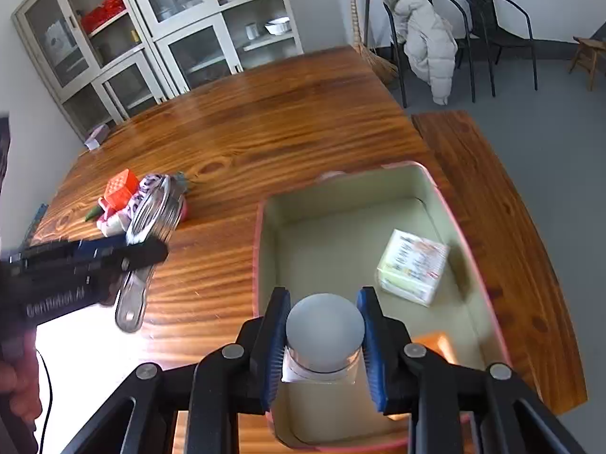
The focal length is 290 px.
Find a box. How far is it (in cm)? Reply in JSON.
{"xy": [411, 268], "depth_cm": 23.2}
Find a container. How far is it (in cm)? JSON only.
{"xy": [323, 236], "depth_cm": 32.5}
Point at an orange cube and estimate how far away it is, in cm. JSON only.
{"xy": [118, 191], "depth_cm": 41.3}
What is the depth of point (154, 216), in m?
0.175
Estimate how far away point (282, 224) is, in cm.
33.8
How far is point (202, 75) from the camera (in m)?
1.552
